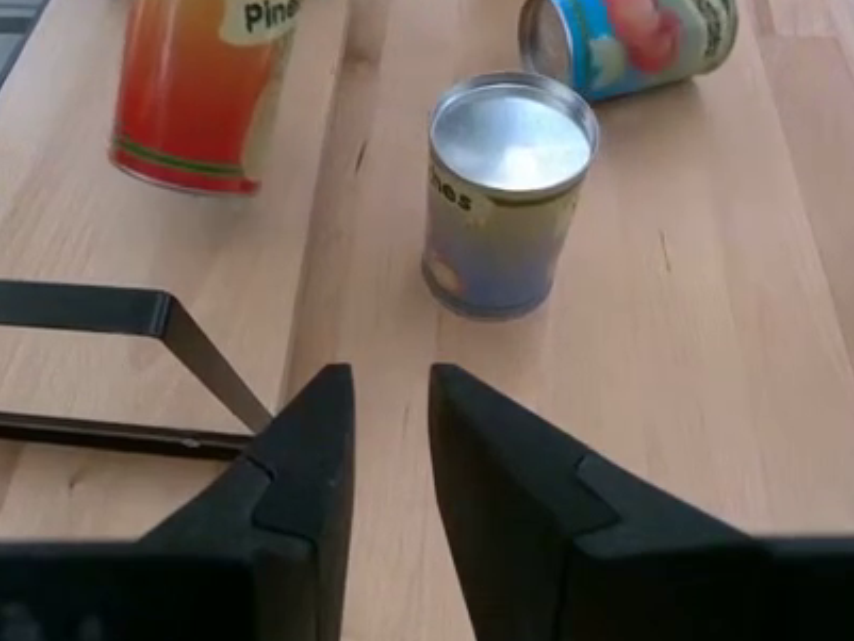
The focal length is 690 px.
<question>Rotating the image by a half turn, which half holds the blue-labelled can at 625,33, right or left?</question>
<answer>Left</answer>
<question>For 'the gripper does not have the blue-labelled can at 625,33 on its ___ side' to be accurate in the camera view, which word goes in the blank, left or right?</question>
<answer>Left</answer>
